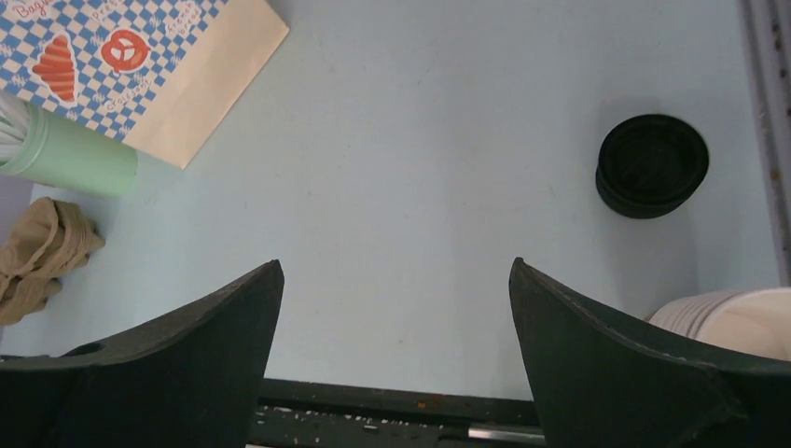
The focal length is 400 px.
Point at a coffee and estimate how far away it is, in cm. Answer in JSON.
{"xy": [652, 165], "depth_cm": 37.5}
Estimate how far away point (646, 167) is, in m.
0.377
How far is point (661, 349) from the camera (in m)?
0.073
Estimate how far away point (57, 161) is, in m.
0.560
